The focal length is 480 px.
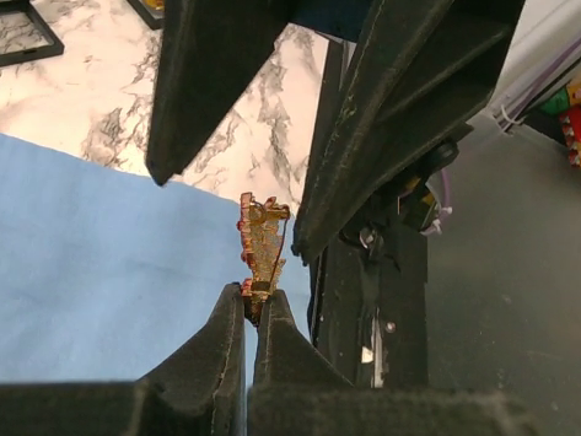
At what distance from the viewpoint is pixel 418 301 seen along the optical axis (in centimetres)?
51.4

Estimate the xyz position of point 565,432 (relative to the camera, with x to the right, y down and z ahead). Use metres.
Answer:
(0.296, 0.231, 0.511)

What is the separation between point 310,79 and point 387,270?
11.11 inches

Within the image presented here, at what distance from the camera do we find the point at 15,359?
12.38 inches

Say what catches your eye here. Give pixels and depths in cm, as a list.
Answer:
- brooch (263, 242): 15.1 cm

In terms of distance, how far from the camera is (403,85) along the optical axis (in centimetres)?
12.0

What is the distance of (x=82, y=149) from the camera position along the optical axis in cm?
43.2

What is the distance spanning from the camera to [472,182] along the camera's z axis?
680 millimetres

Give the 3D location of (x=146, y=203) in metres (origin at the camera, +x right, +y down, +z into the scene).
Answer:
(-0.128, -0.013, 0.424)

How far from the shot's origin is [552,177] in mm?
786

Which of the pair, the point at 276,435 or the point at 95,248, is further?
the point at 95,248

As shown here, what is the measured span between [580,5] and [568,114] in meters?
0.504

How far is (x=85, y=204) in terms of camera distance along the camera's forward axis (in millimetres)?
400

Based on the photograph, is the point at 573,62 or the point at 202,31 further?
the point at 573,62

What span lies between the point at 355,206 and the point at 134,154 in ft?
1.208

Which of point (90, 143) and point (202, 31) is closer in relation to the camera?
point (202, 31)

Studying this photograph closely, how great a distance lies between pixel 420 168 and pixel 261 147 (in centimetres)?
17.2

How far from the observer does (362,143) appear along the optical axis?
0.113 metres
